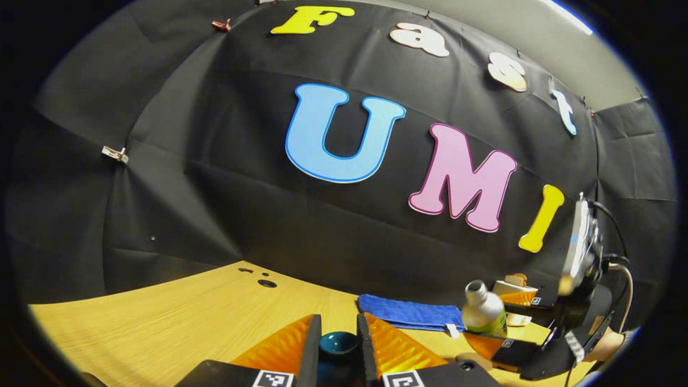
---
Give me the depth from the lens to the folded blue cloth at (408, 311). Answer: 502 mm.
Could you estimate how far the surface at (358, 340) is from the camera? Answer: 103 mm.
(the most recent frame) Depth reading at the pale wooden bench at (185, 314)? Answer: 231 mm.
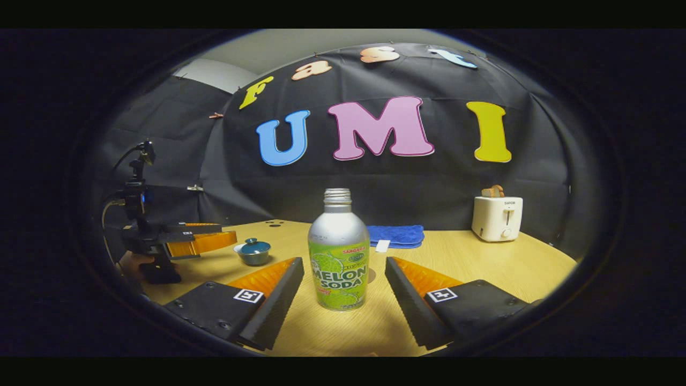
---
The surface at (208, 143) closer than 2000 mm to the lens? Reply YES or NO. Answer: YES.
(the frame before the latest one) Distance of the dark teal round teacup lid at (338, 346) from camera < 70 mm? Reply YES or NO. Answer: NO.
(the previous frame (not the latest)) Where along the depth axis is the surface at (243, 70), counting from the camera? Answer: 602 mm.
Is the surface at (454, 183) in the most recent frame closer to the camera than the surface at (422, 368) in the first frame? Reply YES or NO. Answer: NO.
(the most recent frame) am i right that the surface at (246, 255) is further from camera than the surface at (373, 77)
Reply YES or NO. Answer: NO.
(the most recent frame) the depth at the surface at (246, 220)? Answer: 996 mm.
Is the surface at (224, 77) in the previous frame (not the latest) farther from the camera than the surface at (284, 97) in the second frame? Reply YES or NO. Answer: NO.
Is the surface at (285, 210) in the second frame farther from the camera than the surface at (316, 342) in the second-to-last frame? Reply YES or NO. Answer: YES.
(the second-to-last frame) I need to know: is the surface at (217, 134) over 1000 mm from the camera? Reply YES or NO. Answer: NO.
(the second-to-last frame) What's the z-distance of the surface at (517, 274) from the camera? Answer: 582 mm.
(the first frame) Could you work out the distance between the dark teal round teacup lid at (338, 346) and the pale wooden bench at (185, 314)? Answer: 292 mm.
